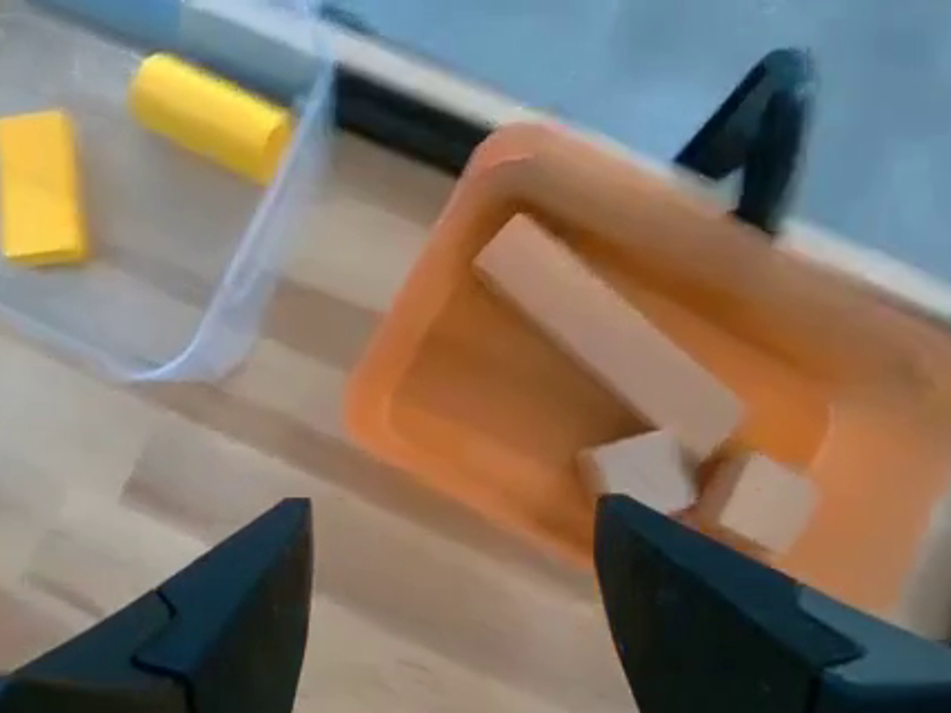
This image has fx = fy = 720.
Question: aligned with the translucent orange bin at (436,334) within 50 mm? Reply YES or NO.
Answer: YES

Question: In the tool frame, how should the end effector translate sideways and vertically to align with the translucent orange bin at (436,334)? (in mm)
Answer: You'd move 7 mm right and 26 mm down.

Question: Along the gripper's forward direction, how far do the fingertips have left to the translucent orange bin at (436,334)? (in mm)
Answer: 202 mm in the pointing direction.

